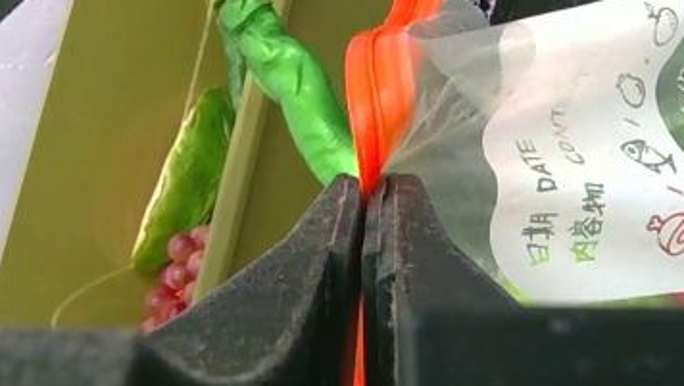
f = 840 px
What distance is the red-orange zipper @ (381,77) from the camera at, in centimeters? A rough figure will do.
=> 14
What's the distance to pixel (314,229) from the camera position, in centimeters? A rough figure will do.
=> 12
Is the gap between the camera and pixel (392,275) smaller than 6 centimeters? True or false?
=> False
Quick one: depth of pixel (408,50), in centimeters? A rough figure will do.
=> 14
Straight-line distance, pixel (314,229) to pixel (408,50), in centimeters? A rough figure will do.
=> 4
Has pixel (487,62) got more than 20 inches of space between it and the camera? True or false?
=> False
